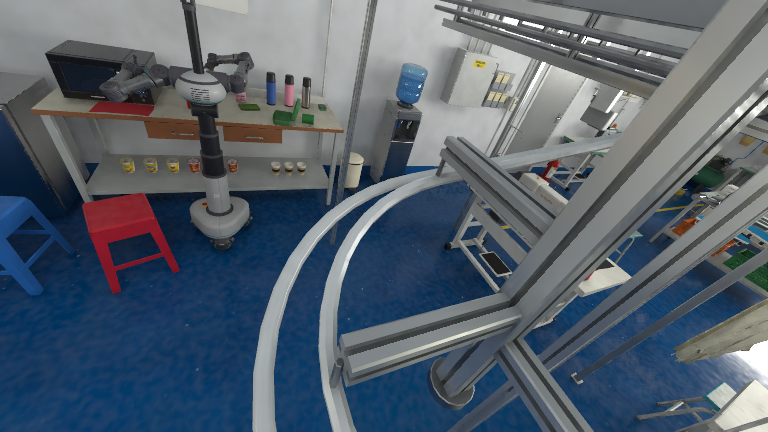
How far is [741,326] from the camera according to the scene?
5.277ft

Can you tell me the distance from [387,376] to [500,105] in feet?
11.464

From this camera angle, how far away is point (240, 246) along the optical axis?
7.520 ft

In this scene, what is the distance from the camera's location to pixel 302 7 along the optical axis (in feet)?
7.576

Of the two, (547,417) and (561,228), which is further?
(547,417)

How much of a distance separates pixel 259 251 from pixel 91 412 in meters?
1.217

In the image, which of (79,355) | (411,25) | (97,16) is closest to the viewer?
(79,355)

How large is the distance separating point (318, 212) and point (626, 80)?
245.2 cm

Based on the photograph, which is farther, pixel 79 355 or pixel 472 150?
pixel 79 355

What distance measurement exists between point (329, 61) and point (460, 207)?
2.214m

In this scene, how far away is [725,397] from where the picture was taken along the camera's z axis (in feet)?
5.479

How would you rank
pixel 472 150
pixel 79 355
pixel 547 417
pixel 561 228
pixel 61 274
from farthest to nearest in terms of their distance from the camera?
pixel 61 274
pixel 79 355
pixel 472 150
pixel 547 417
pixel 561 228

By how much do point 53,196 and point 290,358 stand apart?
2039mm

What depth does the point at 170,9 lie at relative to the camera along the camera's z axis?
203.1cm

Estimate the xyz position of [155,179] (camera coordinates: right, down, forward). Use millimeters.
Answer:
(-1875, -299, 2303)

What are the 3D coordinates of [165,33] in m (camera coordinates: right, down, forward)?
(-1.636, -1.366, 2.101)

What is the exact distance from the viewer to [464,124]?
375.6cm

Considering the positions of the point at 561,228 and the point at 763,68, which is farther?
the point at 561,228

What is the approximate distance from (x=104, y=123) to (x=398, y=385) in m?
3.052

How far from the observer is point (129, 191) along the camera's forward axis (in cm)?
214.4

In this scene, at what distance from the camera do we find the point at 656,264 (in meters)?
0.502

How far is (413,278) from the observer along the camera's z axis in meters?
2.463

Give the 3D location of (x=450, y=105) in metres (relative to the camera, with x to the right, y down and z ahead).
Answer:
(0.824, -1.369, 3.477)
